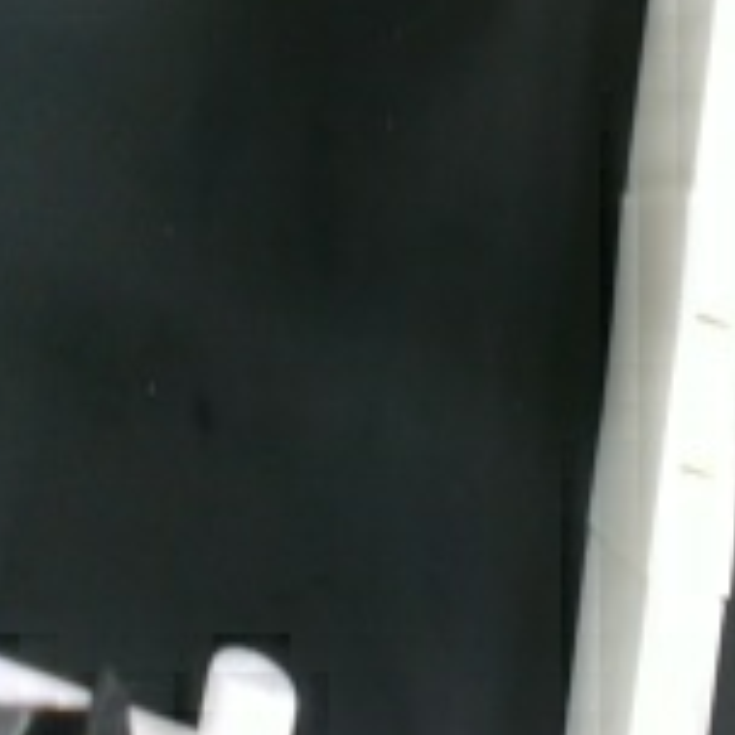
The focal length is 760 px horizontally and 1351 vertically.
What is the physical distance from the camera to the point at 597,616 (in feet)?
0.638

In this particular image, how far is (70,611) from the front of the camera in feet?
0.589

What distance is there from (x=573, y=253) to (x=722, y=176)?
39 mm

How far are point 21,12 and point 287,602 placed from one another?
0.312 ft

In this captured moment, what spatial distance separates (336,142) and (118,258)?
0.052 meters

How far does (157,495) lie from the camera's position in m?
0.181

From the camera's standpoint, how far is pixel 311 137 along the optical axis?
0.183m

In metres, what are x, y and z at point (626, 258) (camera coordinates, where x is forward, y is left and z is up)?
(0.195, -0.067, 0.016)

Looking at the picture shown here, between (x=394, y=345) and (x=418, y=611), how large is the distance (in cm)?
3.9

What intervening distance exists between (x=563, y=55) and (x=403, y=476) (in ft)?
0.240

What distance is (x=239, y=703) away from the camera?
159mm

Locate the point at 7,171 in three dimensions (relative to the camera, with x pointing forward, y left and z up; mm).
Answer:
(172, 78, 24)

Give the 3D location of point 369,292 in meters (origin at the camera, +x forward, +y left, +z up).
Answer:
(0.188, -0.001, 0.010)

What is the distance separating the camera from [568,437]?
0.199 meters

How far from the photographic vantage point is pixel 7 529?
0.176 metres

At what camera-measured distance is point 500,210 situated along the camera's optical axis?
192 mm

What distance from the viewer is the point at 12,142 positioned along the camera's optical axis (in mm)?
172

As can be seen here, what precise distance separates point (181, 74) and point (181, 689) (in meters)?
0.081
